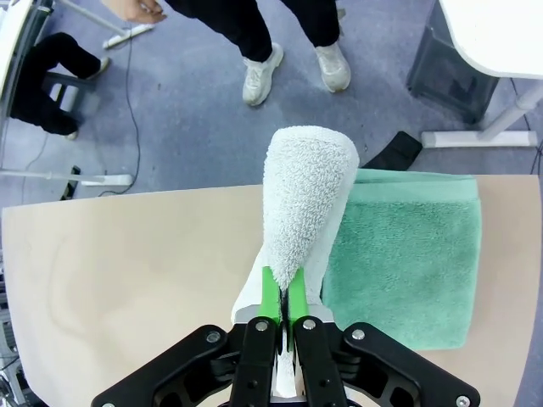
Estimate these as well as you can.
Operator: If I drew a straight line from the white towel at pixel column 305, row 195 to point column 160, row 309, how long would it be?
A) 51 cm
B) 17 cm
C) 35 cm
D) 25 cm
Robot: C)
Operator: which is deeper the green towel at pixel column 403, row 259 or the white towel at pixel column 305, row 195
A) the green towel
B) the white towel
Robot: A)
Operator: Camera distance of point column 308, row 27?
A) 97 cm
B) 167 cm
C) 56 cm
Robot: A)
